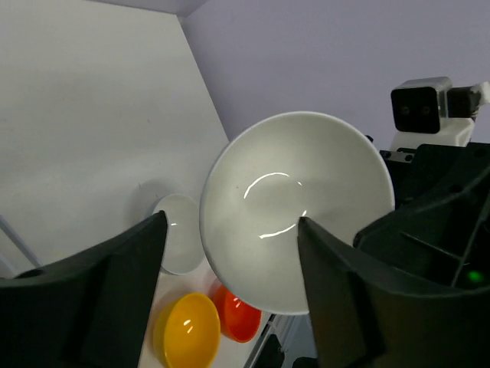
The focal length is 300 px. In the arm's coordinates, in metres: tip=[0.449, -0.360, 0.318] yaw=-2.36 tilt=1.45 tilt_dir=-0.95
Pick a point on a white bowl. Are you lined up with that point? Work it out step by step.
White bowl: at (295, 165)
Going straight down, the gripper lands at: (2, 280)
Gap right in the image ≈ 0.047 m
Gap up in the image ≈ 0.052 m
Image right, in the arm's axes = (cos(yaw), sin(yaw)) = (cos(-2.36), sin(-2.36)) = (-0.710, -0.704)
Image up, in the arm's axes = (-sin(yaw), cos(yaw)) = (0.704, -0.710)
Move = gap right × image right + gap up × image up = 0.047 × (-0.710, -0.704) + 0.052 × (0.704, -0.710) = (0.003, -0.070) m
Target = tip + move = (0.449, -0.360) + (0.003, -0.070) = (0.452, -0.430) m
Distance to move = √(0.003² + (-0.070)²) = 0.070 m
Lined up (within 0.02 m)? 0.070 ≥ 0.02, so no
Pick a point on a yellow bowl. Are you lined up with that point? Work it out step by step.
Yellow bowl: at (186, 333)
Going straight down, the gripper lands at: (2, 280)
Gap right in the image ≈ 0.252 m
Gap up in the image ≈ -0.040 m
Image right, in the arm's axes = (cos(yaw), sin(yaw)) = (cos(-2.36), sin(-2.36)) = (-0.710, -0.704)
Image up, in the arm's axes = (-sin(yaw), cos(yaw)) = (0.704, -0.710)
Move = gap right × image right + gap up × image up = 0.252 × (-0.710, -0.704) + (-0.040) × (0.704, -0.710) = (-0.207, -0.149) m
Target = tip + move = (0.449, -0.360) + (-0.207, -0.149) = (0.242, -0.509) m
Distance to move = √((-0.207)² + (-0.149)²) = 0.255 m
Lined up (within 0.02 m)? 0.255 ≥ 0.02, so no
